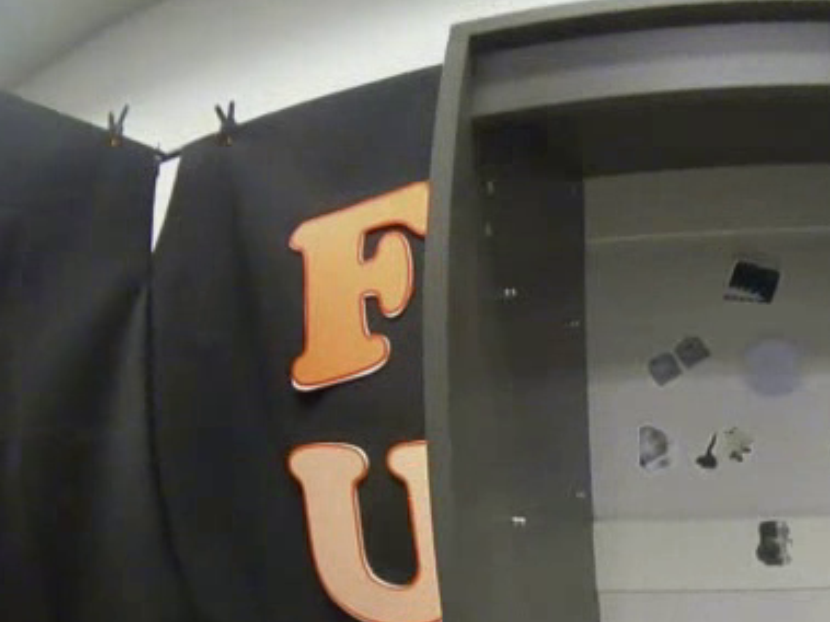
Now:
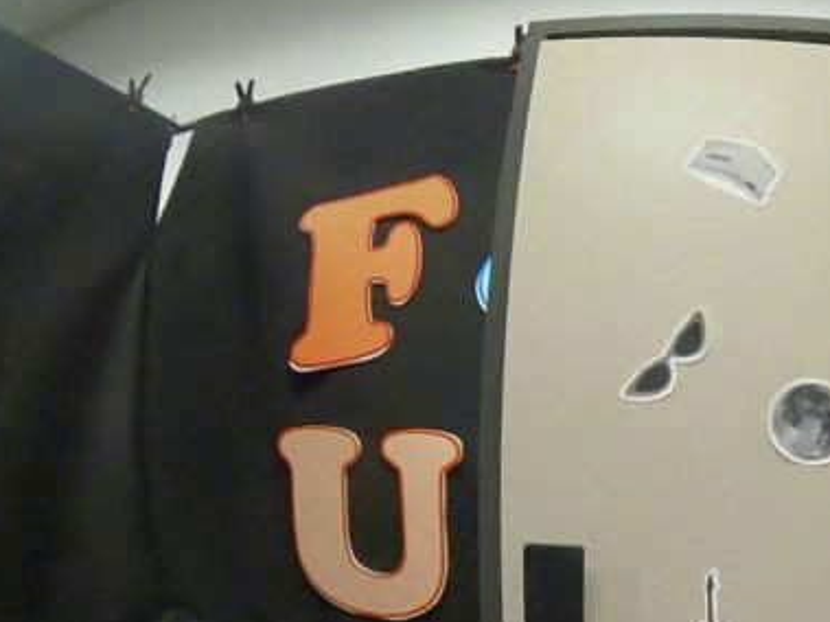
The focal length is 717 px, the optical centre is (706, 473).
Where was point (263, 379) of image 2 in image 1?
[268, 401]
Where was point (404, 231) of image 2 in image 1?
[392, 241]
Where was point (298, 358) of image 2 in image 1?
[300, 376]
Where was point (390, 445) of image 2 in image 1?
[396, 458]
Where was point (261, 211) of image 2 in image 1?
[253, 232]
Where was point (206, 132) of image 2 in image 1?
[193, 157]
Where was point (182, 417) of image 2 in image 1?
[195, 442]
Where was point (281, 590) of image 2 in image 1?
[306, 606]
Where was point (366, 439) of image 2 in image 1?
[372, 453]
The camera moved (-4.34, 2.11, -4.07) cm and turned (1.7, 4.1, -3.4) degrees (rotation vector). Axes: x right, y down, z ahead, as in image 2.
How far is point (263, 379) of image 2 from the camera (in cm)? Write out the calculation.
Same point in image 1: (268, 401)
Lens distortion: too large to triangulate
Estimated depth ≈ 94.3 cm
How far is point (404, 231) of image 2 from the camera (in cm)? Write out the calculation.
Same point in image 1: (392, 241)
Lens distortion: too large to triangulate
Estimated depth ≈ 92.1 cm
